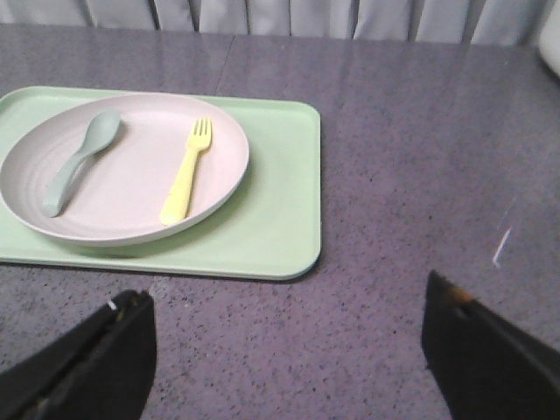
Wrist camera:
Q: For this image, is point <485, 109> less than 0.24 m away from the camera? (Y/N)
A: N
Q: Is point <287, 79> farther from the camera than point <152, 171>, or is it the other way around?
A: Point <287, 79>
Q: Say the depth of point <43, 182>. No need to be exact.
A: 0.42 m
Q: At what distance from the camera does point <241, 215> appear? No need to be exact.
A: 0.39 m
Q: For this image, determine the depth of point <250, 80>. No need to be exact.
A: 0.59 m
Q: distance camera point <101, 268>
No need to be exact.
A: 0.34 m
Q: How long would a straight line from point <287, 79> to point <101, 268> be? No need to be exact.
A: 0.36 m
